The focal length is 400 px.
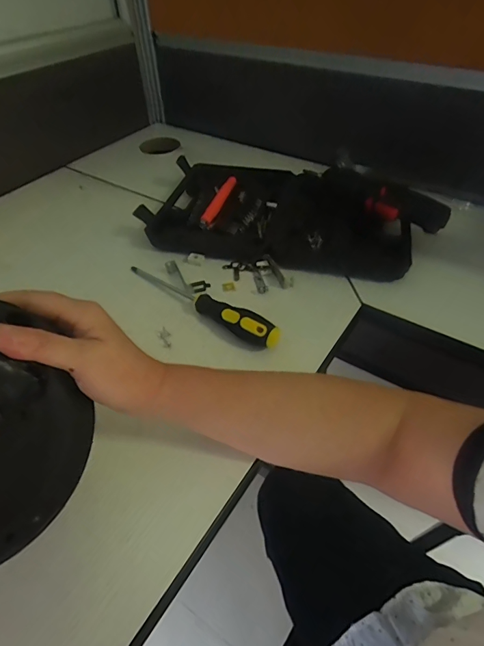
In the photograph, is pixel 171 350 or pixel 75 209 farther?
pixel 75 209

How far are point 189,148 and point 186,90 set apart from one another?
16.0 centimetres

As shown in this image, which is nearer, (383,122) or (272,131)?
(383,122)

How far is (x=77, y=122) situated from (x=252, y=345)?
647mm

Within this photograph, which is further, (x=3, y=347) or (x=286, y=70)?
(x=286, y=70)

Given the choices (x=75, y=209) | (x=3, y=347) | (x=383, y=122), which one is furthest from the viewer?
(x=383, y=122)

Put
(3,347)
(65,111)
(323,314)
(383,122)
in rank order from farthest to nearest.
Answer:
1. (65,111)
2. (383,122)
3. (323,314)
4. (3,347)

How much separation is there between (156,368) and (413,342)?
0.317 m

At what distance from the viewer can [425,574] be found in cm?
44.9

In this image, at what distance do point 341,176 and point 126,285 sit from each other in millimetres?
341

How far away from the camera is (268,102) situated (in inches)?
28.88

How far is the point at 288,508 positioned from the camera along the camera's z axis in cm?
56.4

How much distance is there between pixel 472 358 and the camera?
42.8 cm

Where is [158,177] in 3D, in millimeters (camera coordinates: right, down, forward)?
(-148, -257, 707)

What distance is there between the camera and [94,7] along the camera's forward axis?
719 millimetres

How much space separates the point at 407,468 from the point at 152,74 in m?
0.856

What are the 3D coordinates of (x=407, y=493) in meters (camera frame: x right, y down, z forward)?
(0.126, 0.129, 0.303)

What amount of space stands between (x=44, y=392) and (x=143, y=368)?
6.4cm

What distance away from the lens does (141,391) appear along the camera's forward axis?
0.889ft

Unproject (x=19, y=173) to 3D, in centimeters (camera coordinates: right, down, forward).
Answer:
(-39.7, -26.6, 71.1)

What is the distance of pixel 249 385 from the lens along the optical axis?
0.301 metres

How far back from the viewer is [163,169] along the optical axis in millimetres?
721

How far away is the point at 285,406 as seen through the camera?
11.65 inches
